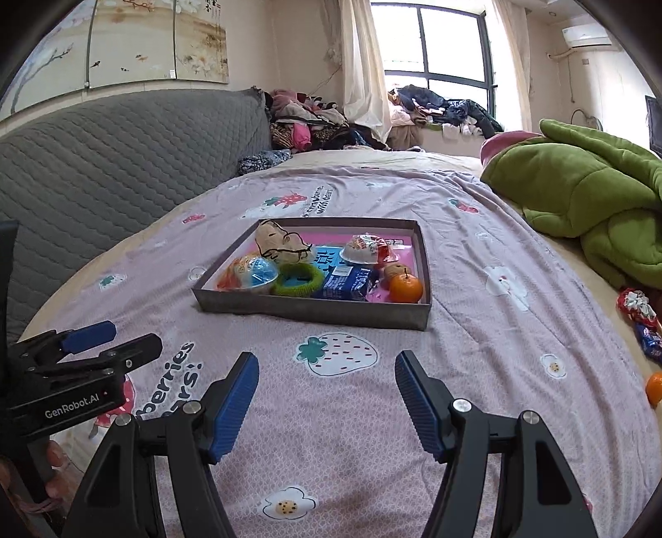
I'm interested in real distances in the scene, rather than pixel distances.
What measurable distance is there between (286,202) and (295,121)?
1.437 m

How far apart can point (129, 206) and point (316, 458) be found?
913mm

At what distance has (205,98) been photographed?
0.928 metres

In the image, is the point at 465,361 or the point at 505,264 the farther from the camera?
the point at 505,264

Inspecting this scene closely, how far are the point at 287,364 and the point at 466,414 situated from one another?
0.182 m

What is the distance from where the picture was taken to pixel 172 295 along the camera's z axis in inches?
13.13

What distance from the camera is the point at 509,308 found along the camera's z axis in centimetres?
24.9

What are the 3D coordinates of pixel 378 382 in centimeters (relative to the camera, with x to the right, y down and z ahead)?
(4.2, 7.8, 20.1)

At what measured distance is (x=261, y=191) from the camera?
727mm

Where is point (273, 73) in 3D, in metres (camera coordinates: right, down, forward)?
(-0.553, -2.155, 1.811)

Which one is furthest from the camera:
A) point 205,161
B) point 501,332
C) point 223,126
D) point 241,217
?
point 223,126

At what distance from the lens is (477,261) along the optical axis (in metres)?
0.339

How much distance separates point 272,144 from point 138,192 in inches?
46.91

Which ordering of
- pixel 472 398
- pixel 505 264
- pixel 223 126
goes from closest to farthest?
pixel 472 398, pixel 505 264, pixel 223 126

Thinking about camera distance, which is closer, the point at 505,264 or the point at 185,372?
the point at 185,372

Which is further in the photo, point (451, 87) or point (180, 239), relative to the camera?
point (451, 87)

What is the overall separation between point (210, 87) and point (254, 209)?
54.18 inches

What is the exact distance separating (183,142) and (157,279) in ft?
2.772

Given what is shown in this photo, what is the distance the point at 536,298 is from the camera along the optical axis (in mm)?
254

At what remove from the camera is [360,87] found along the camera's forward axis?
5.963 feet

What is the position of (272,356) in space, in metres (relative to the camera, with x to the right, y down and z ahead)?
(-0.055, 0.064, 0.236)

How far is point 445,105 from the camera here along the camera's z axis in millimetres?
2055

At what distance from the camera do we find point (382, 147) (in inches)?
77.35
